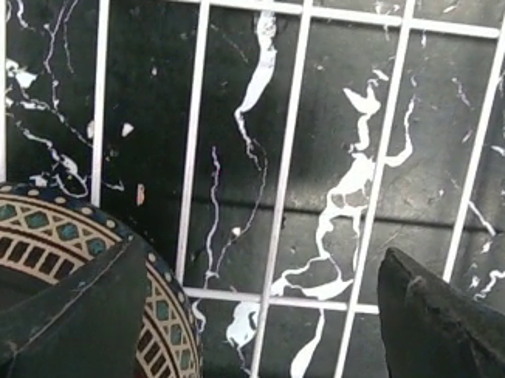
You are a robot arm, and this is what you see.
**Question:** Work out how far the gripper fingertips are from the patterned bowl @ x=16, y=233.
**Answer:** Roughly 0.06 metres

